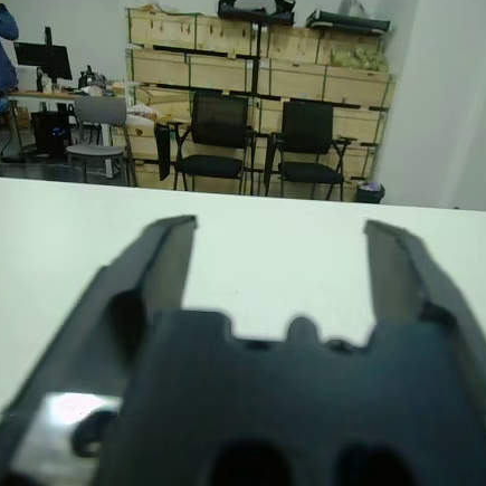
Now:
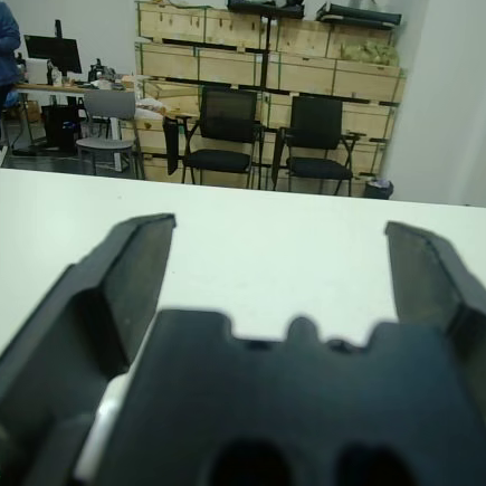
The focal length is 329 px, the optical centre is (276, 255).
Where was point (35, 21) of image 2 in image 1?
[24, 28]
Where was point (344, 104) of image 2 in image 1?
[335, 109]
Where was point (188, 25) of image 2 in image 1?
[179, 31]
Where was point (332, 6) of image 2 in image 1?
[321, 13]
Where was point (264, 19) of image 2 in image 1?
[254, 26]
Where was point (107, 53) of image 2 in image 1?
[97, 59]
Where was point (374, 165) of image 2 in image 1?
[365, 169]
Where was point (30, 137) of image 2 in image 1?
[20, 145]
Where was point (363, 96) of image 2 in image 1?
[353, 101]
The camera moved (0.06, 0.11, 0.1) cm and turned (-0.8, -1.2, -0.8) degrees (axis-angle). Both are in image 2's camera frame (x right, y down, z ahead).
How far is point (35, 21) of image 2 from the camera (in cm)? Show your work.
Match in image 1: (24, 28)
Lens distortion: too large to triangulate
Estimated depth ≈ 293.9 cm
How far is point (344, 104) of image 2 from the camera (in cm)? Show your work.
Match in image 1: (335, 109)
Lens distortion: small
Corrected for the turn = (335, 109) rotated by (0.8, 1.2, 0.8) degrees = (345, 104)
Parallax in x = 345 - 344 = 1 px, too small to triangulate
Estimated depth ≈ 262.5 cm
